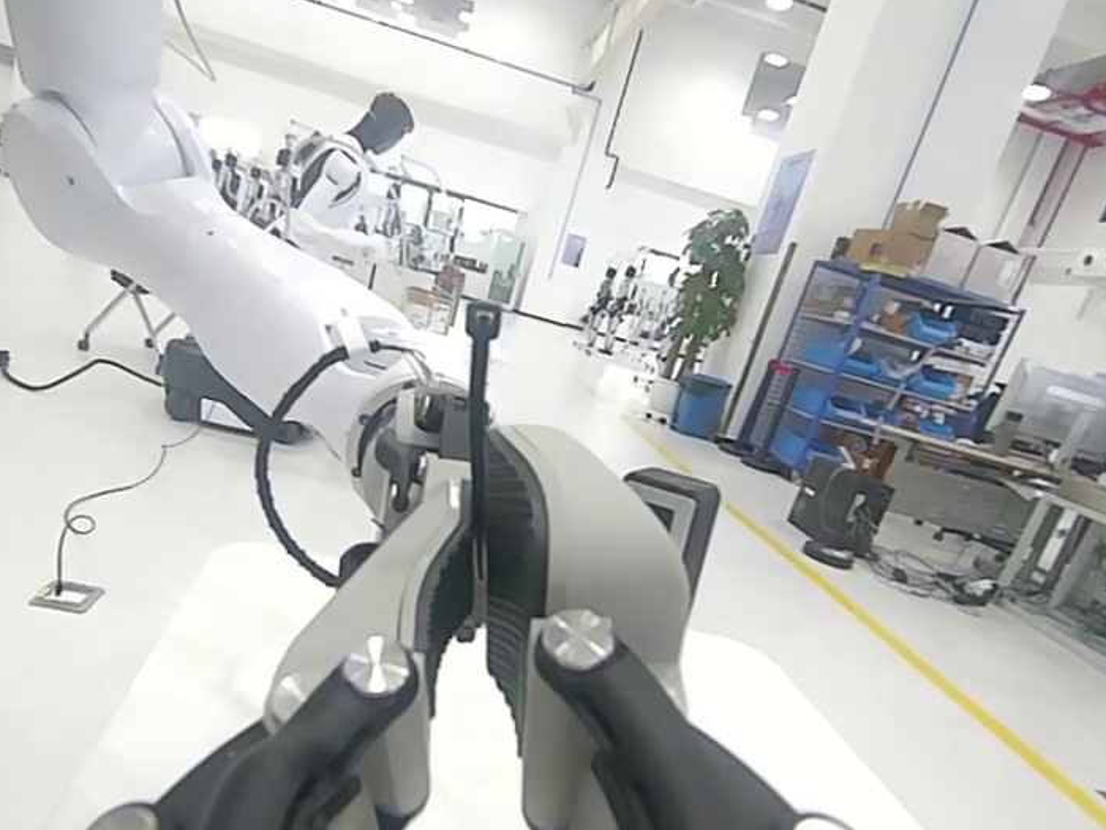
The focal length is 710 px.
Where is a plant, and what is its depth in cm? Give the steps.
Location: (711, 267)
Opposite edges: (697, 362), (726, 209)
Apparent size = √((726 − 697)² + (362 − 209)²) = 156 px
True size ≈ 120.4 cm
Depth = focal length × true size ÷ apparent size = 710 × 120.4 ÷ 156 = 548.0 cm
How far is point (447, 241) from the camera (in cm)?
656.6
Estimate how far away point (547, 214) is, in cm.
684.6
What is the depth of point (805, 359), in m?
4.682
